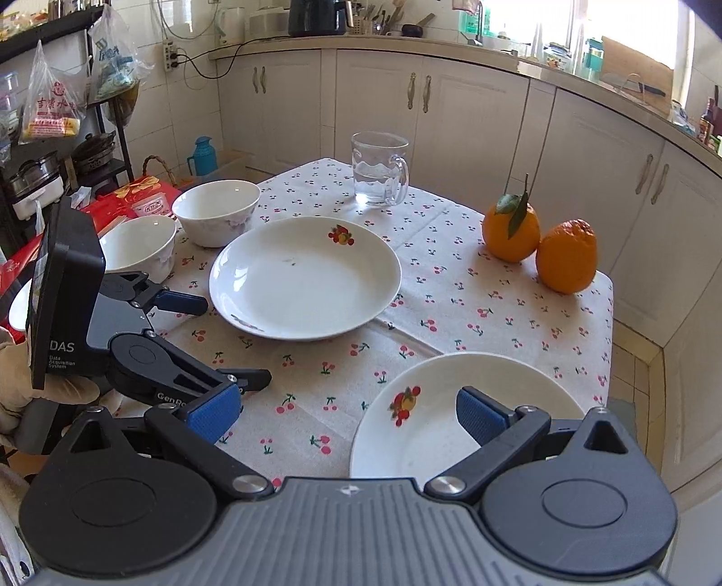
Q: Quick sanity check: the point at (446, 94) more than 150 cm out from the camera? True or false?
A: false
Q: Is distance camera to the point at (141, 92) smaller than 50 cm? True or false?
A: false
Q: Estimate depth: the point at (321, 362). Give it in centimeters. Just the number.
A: 27.3
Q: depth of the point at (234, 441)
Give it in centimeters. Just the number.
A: 21.7
